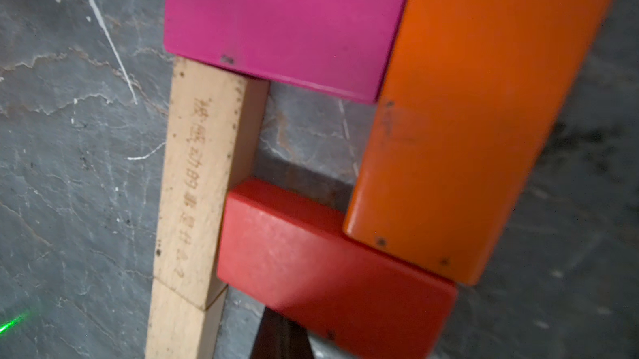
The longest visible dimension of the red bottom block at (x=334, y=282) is 2 inches.
